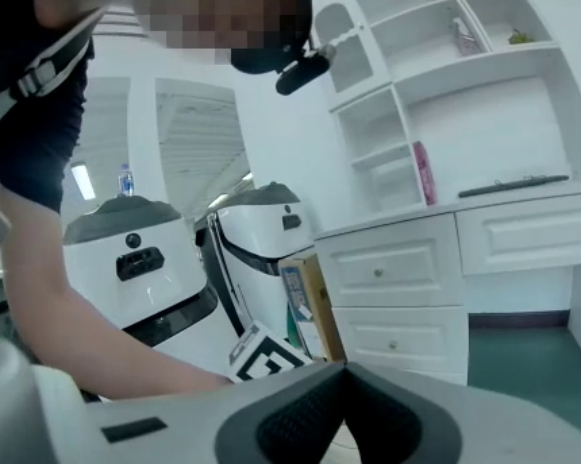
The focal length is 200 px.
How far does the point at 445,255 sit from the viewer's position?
1.193ft

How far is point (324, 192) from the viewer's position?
140.2 cm

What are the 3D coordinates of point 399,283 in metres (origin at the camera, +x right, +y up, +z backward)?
(0.271, -0.129, -0.450)

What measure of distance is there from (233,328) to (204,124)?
2932mm

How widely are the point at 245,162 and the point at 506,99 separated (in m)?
4.393

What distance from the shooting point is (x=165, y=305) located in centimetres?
69.0

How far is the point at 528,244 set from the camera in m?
0.234

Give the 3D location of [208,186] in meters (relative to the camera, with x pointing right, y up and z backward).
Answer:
(-2.156, 1.191, -5.433)

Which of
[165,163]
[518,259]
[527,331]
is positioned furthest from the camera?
[165,163]

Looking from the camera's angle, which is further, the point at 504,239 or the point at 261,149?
the point at 261,149

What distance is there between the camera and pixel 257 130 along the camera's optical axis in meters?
1.847

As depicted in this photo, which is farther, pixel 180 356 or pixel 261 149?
pixel 261 149

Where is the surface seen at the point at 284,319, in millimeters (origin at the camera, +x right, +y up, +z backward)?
(-46, -460, -1037)

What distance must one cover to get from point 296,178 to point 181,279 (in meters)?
1.102

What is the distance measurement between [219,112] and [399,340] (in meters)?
3.199

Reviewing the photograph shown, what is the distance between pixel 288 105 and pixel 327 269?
1.424 m

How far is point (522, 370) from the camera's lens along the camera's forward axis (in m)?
0.390

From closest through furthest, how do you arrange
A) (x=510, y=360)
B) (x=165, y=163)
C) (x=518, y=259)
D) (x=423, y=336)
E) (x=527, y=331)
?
(x=518, y=259)
(x=423, y=336)
(x=510, y=360)
(x=527, y=331)
(x=165, y=163)

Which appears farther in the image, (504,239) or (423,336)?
(423,336)

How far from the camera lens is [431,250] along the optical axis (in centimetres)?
38.4

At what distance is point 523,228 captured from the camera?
24.1 cm

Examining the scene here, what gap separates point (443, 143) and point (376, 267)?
0.817 meters

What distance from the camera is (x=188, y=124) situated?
2.701m
